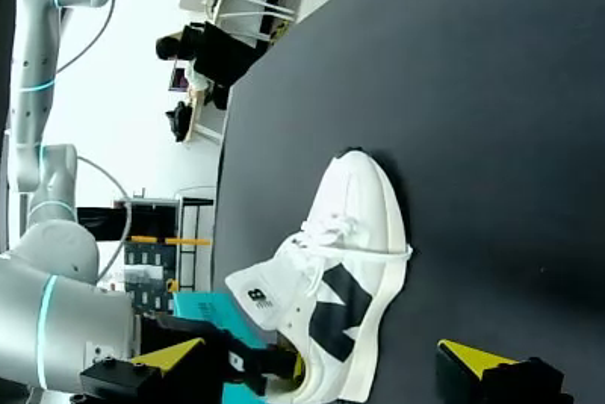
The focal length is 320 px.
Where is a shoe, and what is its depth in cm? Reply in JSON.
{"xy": [333, 265], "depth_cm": 29.2}
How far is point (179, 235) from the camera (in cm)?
263.2
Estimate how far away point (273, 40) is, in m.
2.993
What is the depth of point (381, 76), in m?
0.348
